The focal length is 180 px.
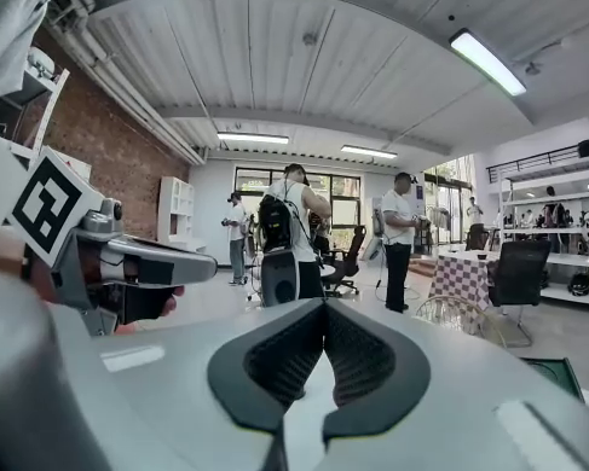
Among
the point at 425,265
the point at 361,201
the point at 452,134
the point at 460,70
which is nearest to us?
the point at 460,70

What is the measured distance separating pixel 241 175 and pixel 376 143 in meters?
3.306

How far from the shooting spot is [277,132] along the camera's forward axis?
3318 millimetres

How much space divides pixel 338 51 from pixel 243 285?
12.505ft

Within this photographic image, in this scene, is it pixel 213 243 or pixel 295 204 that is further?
pixel 213 243

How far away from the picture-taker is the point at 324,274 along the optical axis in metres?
1.728

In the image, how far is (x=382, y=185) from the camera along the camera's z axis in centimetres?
462.6

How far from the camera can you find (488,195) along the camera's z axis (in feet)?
12.126

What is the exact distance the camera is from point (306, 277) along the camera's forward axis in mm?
1387

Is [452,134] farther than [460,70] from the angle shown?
Yes

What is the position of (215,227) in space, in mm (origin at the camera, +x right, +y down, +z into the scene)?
(-1892, -162, 4349)

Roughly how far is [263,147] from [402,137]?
3.119 meters

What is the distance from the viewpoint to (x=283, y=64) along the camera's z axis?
1.586 meters

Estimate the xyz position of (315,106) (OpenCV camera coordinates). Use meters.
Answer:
(0.259, -1.960, 2.381)

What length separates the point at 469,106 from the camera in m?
1.525

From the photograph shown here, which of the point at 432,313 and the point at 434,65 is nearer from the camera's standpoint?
the point at 434,65

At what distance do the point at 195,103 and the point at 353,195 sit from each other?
162.06 inches

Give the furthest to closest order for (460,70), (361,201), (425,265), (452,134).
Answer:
1. (361,201)
2. (425,265)
3. (452,134)
4. (460,70)

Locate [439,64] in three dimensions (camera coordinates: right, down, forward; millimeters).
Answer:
(1529, -1864, 1086)

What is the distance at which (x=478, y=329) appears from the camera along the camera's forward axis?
1.237m

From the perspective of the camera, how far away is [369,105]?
2.159 meters

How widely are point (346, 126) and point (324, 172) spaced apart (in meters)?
1.869

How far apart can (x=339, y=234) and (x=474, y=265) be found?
356.9 centimetres
